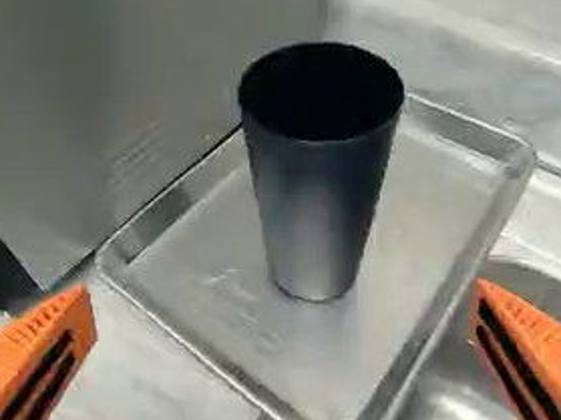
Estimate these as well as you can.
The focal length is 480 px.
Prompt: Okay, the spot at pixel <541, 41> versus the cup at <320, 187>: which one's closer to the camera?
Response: The cup at <320, 187> is nearer the lens.

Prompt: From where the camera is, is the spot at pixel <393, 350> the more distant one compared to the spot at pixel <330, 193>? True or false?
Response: True.

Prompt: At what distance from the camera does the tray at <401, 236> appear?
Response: Close to 39.1 centimeters.

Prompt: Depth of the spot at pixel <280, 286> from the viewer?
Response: 36.2 centimeters, roughly.

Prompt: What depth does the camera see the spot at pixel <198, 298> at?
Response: I'd estimate 35.6 centimeters.

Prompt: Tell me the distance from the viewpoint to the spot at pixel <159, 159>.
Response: Approximately 36.4 centimeters.

